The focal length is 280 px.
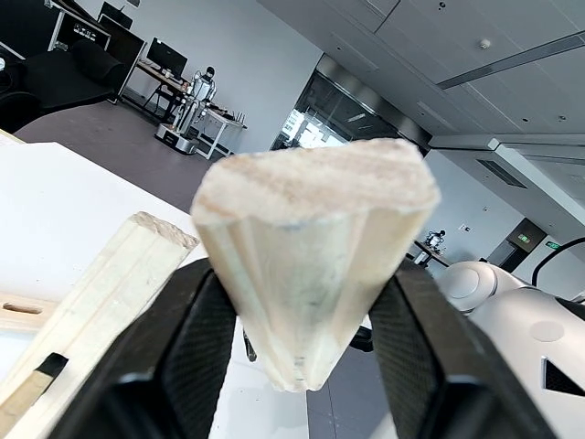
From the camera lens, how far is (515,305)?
24.2 cm

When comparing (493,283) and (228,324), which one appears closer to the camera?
(228,324)

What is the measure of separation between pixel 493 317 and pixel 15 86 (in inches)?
67.65

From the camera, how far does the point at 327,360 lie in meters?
0.112

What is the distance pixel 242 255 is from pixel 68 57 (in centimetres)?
183.9

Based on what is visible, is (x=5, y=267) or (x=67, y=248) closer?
(x=5, y=267)

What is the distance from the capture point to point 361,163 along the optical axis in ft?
0.212

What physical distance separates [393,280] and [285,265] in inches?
1.16

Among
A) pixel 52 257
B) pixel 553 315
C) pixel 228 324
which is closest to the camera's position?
pixel 228 324

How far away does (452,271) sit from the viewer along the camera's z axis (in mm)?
327

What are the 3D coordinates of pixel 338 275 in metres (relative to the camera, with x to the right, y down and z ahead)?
(0.010, 0.009, 0.067)

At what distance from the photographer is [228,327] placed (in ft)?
0.269

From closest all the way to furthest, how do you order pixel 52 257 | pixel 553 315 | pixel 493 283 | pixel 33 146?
1. pixel 553 315
2. pixel 493 283
3. pixel 52 257
4. pixel 33 146

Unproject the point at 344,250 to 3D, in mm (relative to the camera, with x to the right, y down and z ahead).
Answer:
(10, 2, 63)

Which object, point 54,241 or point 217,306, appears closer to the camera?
point 217,306

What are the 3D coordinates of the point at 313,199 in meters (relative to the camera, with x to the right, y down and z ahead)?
(0.003, -0.009, 0.060)

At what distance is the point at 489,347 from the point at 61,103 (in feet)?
5.221

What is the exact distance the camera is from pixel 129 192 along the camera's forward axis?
643mm

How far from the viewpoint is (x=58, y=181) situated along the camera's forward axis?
0.531 metres

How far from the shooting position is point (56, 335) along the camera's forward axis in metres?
0.168

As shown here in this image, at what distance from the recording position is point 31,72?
3.821 feet

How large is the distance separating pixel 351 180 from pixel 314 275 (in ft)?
0.078

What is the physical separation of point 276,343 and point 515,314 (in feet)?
0.779
